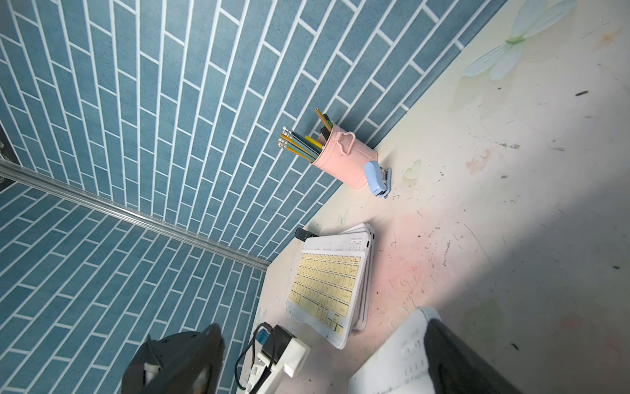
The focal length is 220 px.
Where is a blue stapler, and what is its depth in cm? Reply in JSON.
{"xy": [377, 174], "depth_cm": 38.0}
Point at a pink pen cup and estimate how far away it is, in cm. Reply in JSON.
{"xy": [344, 156], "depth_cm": 43.9}
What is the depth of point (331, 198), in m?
0.599
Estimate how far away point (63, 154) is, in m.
0.647
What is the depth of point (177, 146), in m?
0.592
